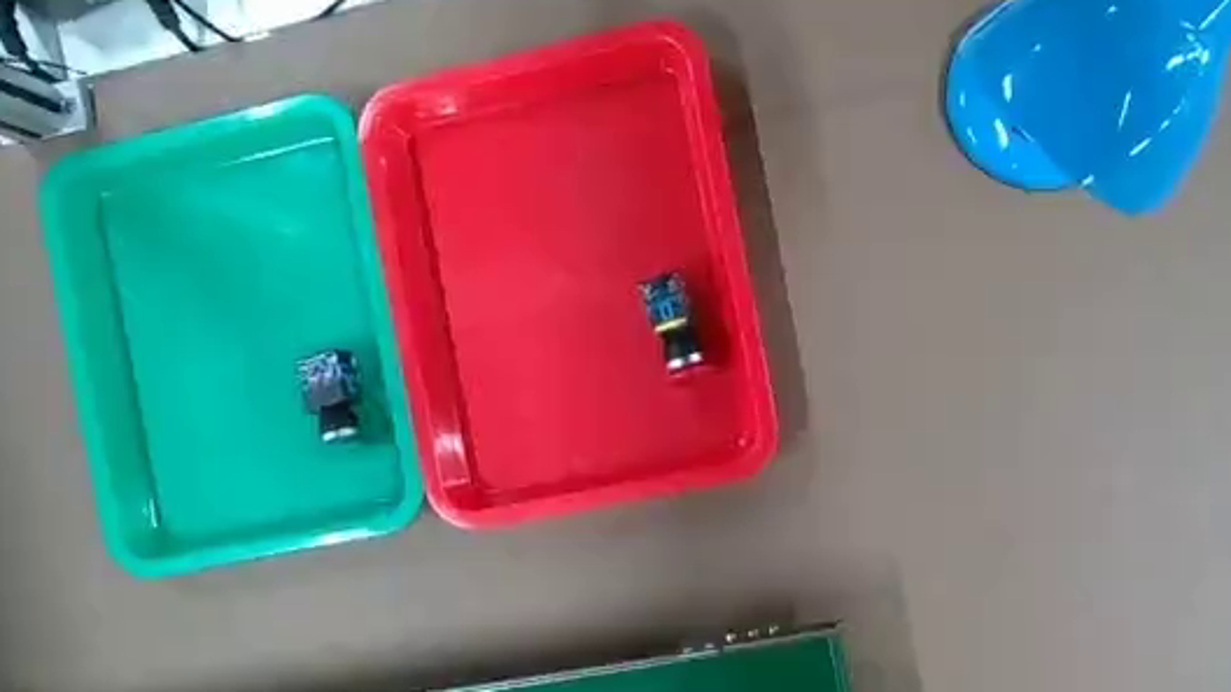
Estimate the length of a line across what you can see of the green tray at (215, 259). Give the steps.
True size ≈ 33.1 cm
Edge pixels: (189, 125), (271, 553)
Size in pixels = √((271 - 189)² + (553 - 125)²) = 436 px
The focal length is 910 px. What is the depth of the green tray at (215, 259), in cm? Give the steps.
Distance = focal length × true size / size in pixels = 910 × 33.1 / 436 = 69.1 cm
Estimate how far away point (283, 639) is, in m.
0.713
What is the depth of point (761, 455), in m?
0.636
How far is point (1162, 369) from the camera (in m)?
0.636
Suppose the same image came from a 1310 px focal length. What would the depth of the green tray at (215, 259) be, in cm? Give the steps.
Distance = focal length × true size / size in pixels = 1310 × 33.1 / 436 = 99.5 cm
